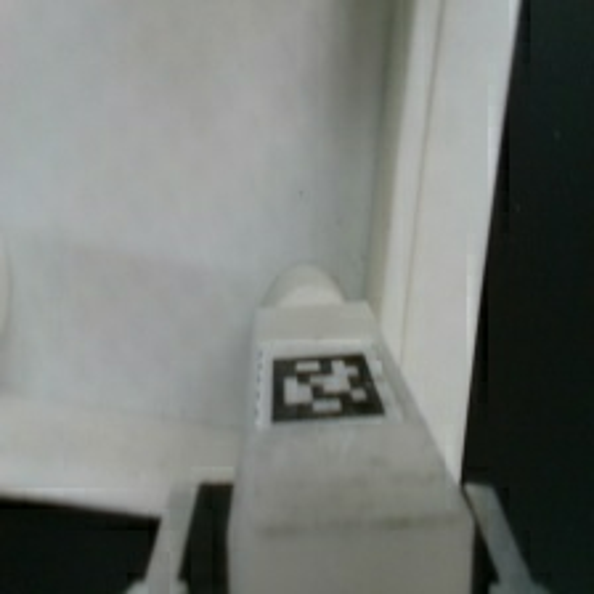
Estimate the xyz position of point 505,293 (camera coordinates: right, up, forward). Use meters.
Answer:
(0.072, 0.000, 0.149)

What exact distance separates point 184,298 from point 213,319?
1.0cm

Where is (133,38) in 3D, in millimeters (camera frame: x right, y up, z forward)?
(-52, 45, 132)

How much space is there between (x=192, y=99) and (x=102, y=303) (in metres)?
0.049

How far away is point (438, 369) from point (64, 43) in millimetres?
127

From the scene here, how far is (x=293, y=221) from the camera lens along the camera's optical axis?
141mm

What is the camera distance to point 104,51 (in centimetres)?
13.2

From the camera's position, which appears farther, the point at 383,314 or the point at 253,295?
the point at 253,295

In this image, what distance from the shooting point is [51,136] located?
5.27 inches

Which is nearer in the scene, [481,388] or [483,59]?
[483,59]

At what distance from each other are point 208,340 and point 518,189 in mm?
111

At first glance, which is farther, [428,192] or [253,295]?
[253,295]

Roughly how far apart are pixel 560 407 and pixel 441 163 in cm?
8.1

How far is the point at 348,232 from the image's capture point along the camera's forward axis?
0.142 meters

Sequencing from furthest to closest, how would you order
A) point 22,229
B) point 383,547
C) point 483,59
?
point 22,229, point 483,59, point 383,547

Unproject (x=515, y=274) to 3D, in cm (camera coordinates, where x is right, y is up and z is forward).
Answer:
(7.6, 0.4, 14.8)

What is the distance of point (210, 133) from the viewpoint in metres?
0.136

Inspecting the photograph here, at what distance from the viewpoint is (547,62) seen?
0.142m

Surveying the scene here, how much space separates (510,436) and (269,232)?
0.098 metres

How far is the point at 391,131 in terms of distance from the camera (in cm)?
12.5

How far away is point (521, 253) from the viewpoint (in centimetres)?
14.8

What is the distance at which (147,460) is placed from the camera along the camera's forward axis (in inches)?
4.97

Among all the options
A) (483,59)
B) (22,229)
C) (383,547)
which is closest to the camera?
(383,547)
